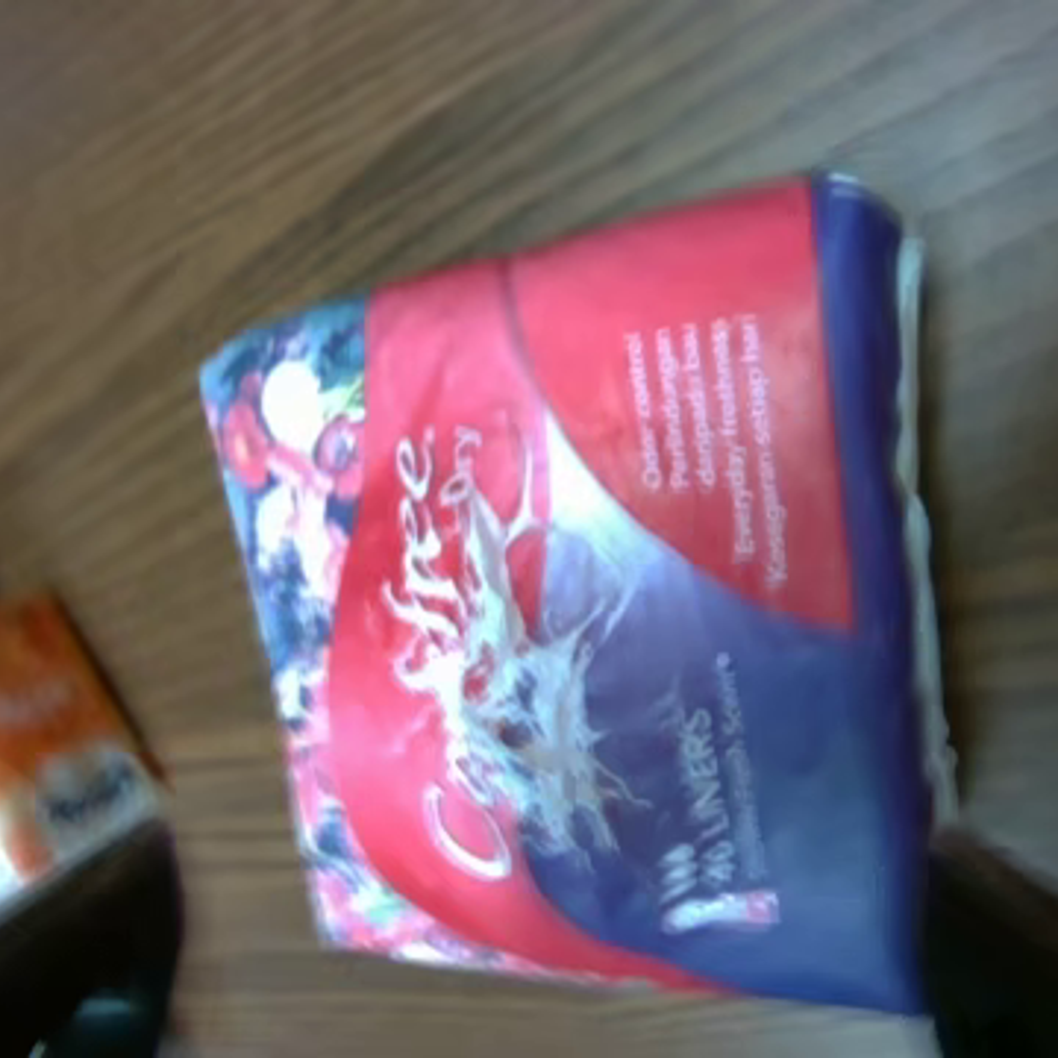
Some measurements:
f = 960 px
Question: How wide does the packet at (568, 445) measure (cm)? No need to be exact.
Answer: 11 cm.

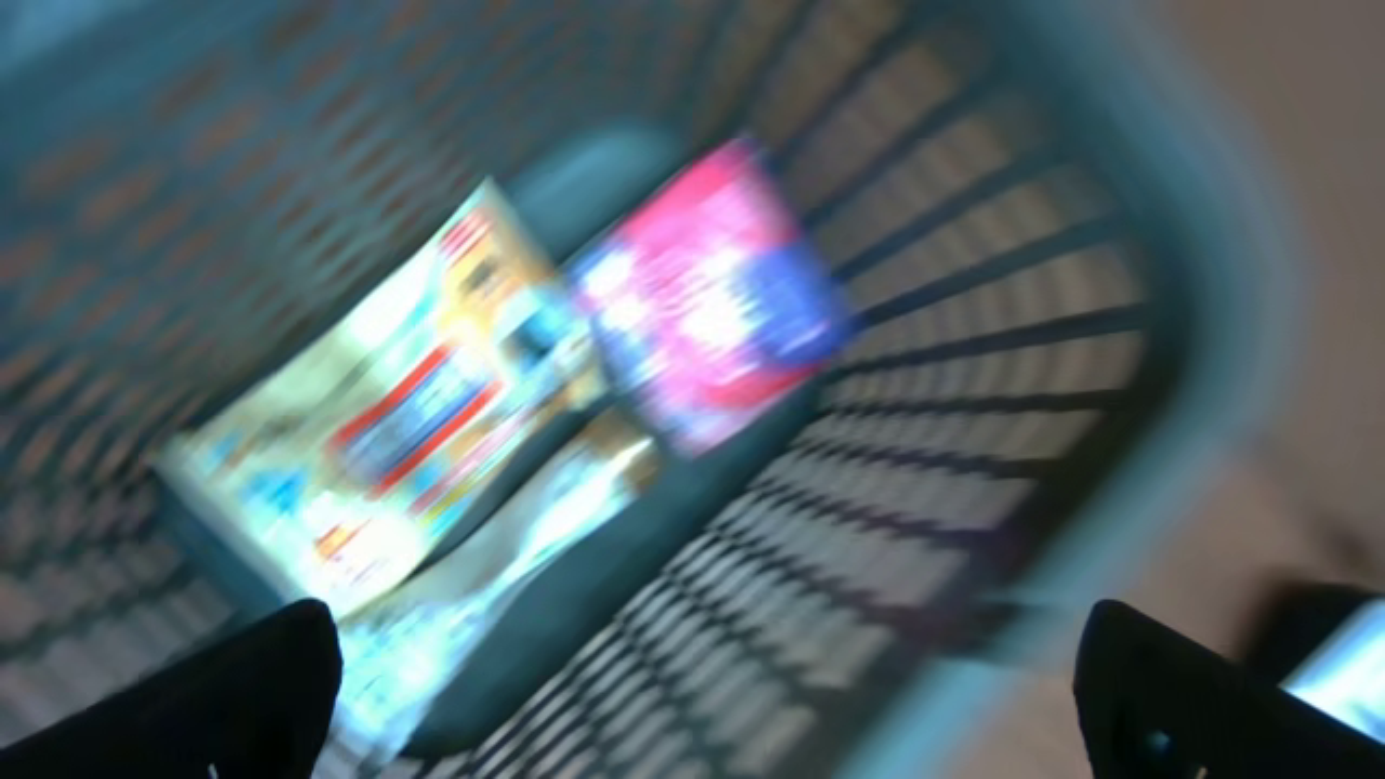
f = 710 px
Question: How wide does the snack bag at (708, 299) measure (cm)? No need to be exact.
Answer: 13 cm.

